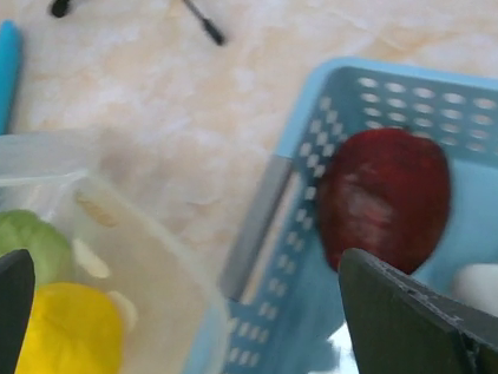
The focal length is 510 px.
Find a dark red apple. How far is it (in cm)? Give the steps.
Pixel: (381, 201)
Opposite edges: (316, 201), (450, 201)
Size in pixels = 450 - 316 = 134 px
Actual size: about 6.6 cm
Distance from the camera = focal length * actual size / size in pixels = 510 * 6.6 / 134 = 25.1 cm
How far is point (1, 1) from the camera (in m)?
0.564
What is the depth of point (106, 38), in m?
0.477
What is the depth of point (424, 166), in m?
0.256
